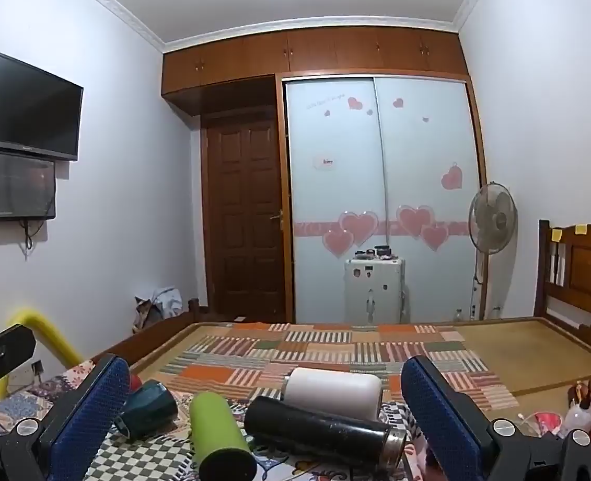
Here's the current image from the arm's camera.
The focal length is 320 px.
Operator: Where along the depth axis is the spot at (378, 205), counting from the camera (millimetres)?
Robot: 2306
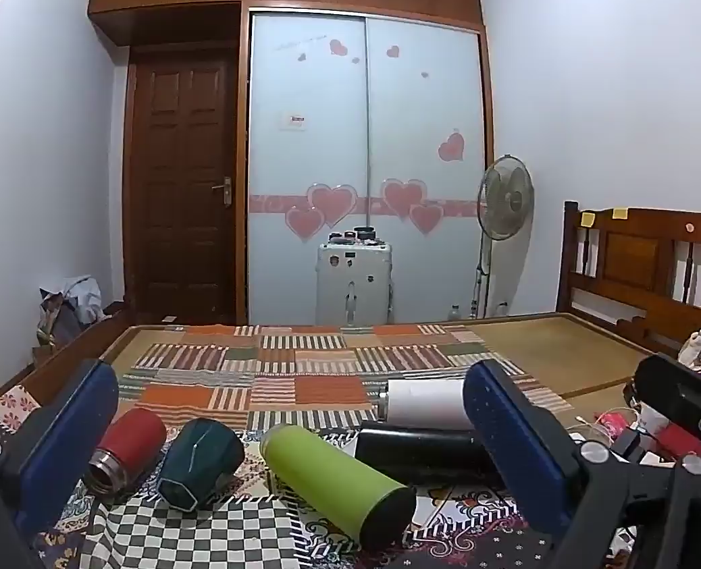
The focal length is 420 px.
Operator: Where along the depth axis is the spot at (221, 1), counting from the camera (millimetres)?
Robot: 1954
